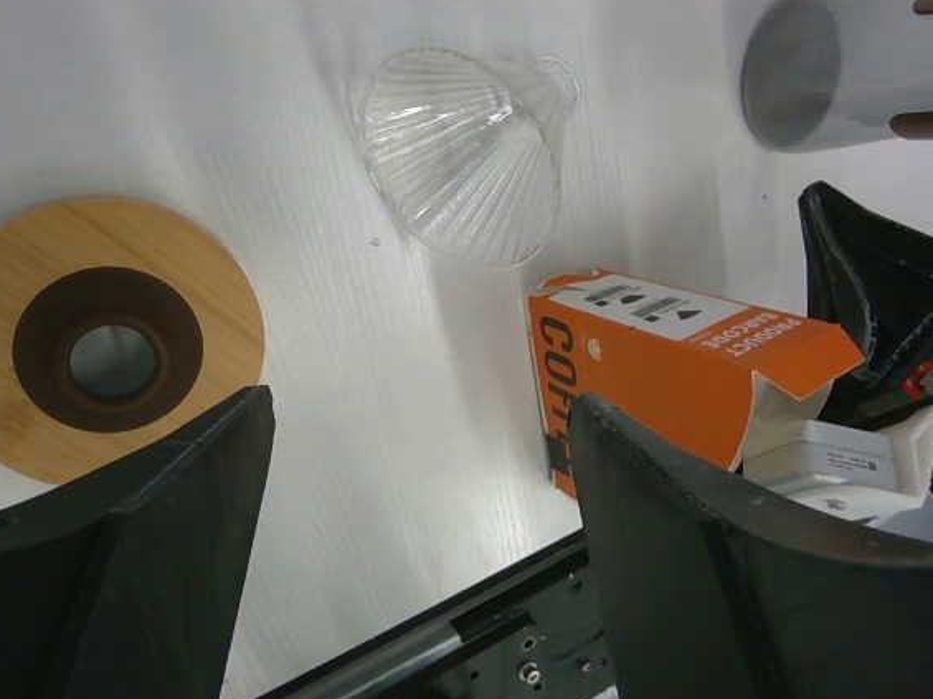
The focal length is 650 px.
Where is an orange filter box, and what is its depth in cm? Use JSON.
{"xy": [696, 366], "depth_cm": 24.7}
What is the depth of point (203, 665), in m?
0.106
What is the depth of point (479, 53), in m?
0.294
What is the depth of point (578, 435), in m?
0.140
